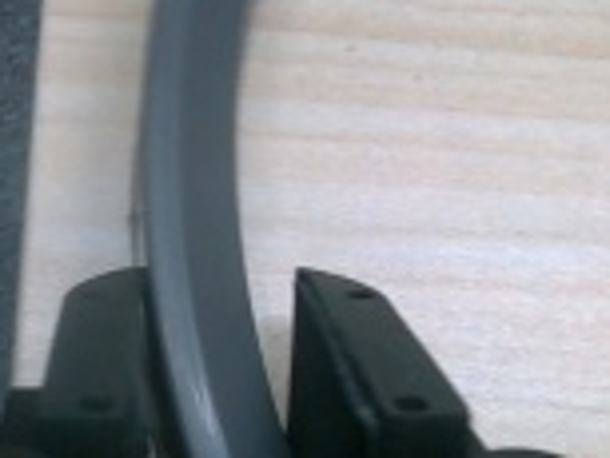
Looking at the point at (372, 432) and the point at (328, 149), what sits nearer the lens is the point at (372, 432).
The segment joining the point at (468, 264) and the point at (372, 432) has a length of 5.7 cm.
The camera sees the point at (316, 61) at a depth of 13.2 cm.
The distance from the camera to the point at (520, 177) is 13.2 cm.
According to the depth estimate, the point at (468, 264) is 12.6 cm from the camera.
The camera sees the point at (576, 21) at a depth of 14.3 cm.
